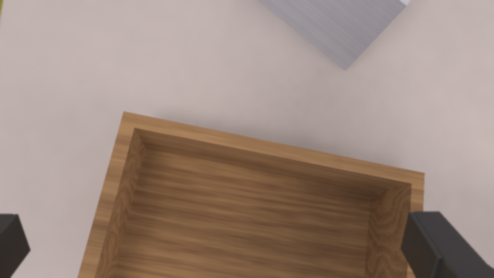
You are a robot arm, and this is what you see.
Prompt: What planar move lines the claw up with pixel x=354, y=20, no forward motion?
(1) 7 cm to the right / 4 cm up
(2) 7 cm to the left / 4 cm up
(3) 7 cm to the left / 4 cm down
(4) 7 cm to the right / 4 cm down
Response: (1) 7 cm to the right / 4 cm up

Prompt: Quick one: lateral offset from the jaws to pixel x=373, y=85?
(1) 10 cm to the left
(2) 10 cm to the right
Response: (2) 10 cm to the right

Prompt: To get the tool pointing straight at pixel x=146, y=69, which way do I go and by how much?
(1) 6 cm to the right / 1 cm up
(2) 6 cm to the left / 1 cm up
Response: (2) 6 cm to the left / 1 cm up

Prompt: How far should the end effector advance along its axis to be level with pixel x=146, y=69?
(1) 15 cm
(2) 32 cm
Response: (1) 15 cm

